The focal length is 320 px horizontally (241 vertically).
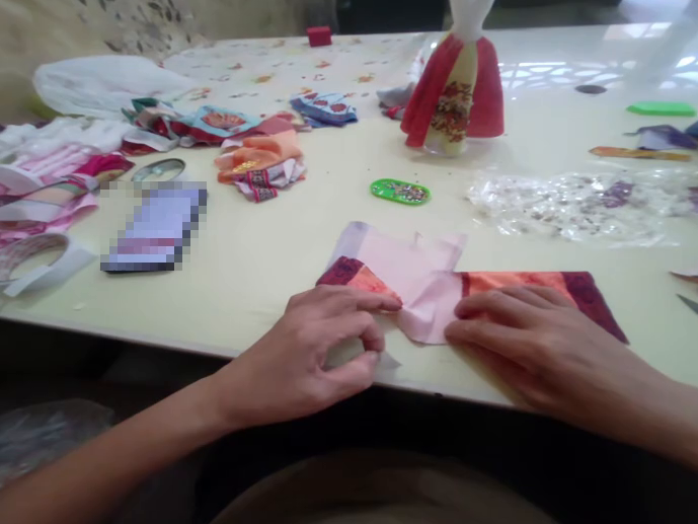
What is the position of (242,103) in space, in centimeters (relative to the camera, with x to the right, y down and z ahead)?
(-22.4, -44.4, 62.5)

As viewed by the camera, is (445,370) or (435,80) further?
(435,80)

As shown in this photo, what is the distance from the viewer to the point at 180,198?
1.379ft

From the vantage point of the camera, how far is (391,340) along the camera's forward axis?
27.2 cm

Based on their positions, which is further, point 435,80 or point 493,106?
point 493,106

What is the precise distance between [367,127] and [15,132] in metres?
0.65

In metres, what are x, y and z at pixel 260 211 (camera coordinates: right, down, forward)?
(-0.113, -0.086, 0.400)

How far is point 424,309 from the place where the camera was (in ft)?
0.92

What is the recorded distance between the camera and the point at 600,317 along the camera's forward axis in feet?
0.87

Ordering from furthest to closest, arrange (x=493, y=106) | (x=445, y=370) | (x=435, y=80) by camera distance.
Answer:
(x=493, y=106), (x=435, y=80), (x=445, y=370)

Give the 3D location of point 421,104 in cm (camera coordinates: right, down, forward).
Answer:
(9.3, -26.4, 36.9)

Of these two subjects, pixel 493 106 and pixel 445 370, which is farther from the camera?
pixel 493 106

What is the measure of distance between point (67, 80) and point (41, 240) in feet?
1.71

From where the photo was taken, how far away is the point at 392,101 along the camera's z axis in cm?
51.7

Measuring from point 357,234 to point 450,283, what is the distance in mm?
122

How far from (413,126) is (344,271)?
0.28 meters

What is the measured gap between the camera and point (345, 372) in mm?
212

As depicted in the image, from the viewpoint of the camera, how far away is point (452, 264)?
1.020ft

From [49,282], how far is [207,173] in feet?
0.83

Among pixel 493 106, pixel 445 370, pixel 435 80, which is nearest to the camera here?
pixel 445 370

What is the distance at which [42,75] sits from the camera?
1.845 ft

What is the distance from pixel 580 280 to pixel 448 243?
0.12 meters

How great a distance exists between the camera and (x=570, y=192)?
1.180ft
